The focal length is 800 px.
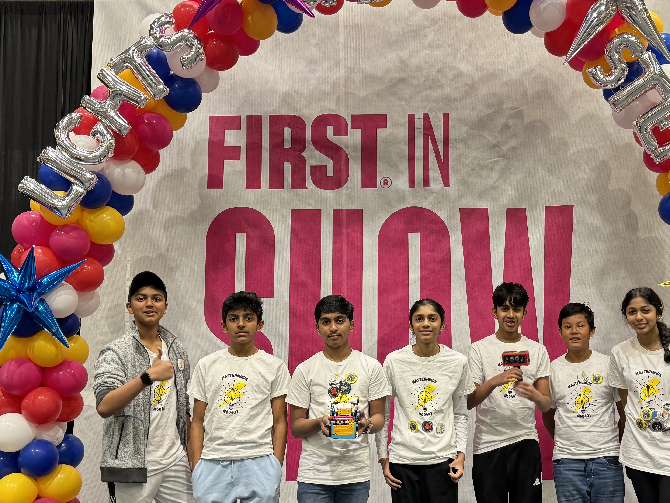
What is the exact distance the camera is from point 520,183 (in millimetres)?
4518

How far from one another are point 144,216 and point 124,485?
172 cm

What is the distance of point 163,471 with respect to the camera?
3.56m

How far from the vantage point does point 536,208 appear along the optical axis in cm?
448

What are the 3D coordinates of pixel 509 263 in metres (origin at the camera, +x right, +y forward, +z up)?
(0.99, 4.45, -0.07)

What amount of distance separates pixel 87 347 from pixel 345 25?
230cm

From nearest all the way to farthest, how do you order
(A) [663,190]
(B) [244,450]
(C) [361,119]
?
(B) [244,450]
(A) [663,190]
(C) [361,119]

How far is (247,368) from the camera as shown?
3.47 meters

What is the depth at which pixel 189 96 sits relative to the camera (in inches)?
165

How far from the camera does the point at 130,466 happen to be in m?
3.46

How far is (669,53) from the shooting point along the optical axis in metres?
3.71

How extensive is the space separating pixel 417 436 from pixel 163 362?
1.15 meters

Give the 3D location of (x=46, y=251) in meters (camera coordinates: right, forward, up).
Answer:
(-1.35, 3.94, -0.01)

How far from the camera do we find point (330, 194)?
4.63m

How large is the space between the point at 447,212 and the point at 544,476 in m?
1.55

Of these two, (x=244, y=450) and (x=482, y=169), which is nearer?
(x=244, y=450)

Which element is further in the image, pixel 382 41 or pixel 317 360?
pixel 382 41

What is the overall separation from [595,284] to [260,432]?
2.10 m

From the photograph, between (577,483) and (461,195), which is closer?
(577,483)

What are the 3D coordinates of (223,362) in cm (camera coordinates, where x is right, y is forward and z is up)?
(-48, 351, -48)

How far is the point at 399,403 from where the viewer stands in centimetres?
347

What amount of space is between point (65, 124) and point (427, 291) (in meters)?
2.03

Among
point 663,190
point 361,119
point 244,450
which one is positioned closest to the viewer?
point 244,450
